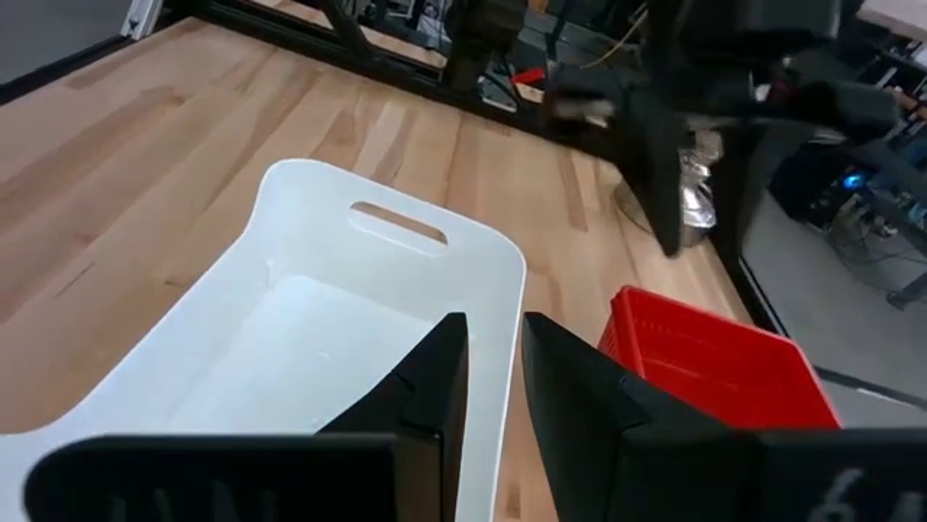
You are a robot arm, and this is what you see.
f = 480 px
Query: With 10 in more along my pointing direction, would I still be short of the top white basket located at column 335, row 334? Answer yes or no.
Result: no
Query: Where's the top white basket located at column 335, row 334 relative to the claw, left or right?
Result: From what I can see, left.
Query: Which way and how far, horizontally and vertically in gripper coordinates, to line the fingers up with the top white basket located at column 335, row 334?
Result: Move the gripper 3.4 in left and 3.4 in down.
